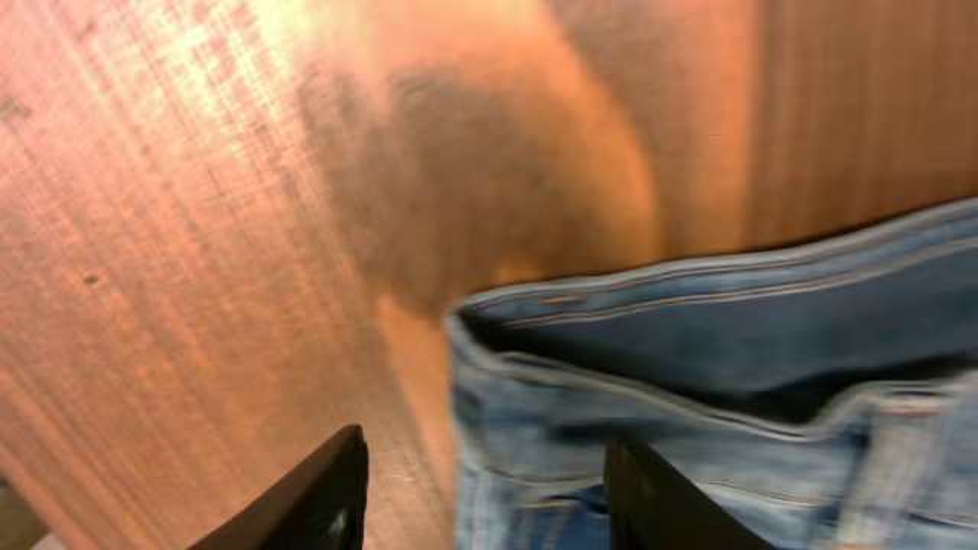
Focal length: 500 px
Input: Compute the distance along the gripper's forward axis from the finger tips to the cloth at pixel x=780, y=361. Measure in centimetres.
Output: Around 3.0 centimetres forward.
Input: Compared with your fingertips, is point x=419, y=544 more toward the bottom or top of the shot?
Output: Point x=419, y=544 is closer to the bottom edge than the fingertips.
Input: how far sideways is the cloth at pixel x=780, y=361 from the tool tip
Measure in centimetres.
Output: 7.2 centimetres to the right to line up with the cloth at pixel x=780, y=361.
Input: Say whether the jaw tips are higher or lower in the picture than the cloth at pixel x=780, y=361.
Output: The jaw tips are lower in the picture.
